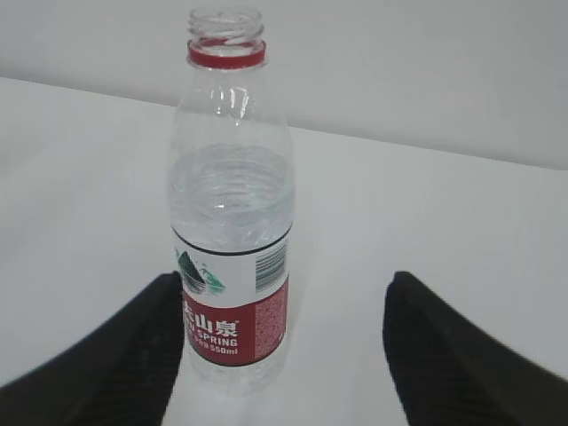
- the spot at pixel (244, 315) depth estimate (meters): 0.229
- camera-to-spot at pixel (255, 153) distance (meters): 0.195
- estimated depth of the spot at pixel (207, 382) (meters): 0.275
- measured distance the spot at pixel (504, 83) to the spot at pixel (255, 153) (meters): 0.397
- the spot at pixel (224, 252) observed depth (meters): 0.203
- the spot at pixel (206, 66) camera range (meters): 0.171
